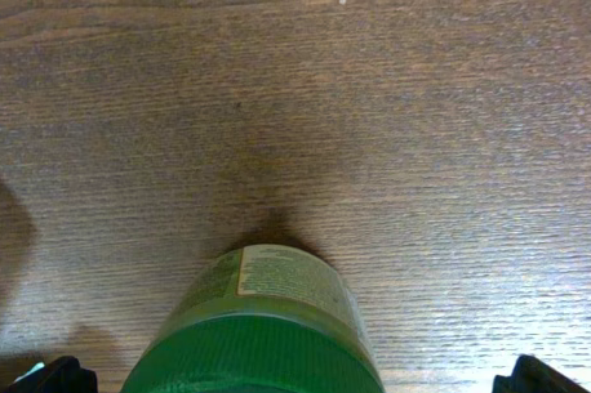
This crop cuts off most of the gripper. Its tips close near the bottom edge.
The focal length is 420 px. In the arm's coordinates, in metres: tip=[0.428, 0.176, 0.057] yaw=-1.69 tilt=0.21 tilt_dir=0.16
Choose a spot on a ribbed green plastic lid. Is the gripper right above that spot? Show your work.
Ribbed green plastic lid: pixel (247, 392)
Where the gripper would land: (281, 285)
Offset right in the picture ≈ -0.003 m
Offset up in the picture ≈ 0.013 m (measured parallel to the ground, though from here the point appears below the landing spot)
Picture right, in the arm's axes = (cos(yaw), sin(yaw)) = (cos(-1.69), sin(-1.69)) = (-0.119, -0.993)
Picture up, in the arm's axes = (-sin(yaw), cos(yaw)) = (0.993, -0.119)
Move = offset right · picture right + offset up · picture up = -0.003 · (-0.119, -0.993) + 0.013 · (0.993, -0.119) = (0.013, 0.001) m
New position = tip + move = (0.428, 0.176) + (0.013, 0.001) = (0.441, 0.177) m
Distance to move = √(0.013² + 0.001²) = 0.013 m
Lined up (within 0.02 m)? 0.013 < 0.02, so yes
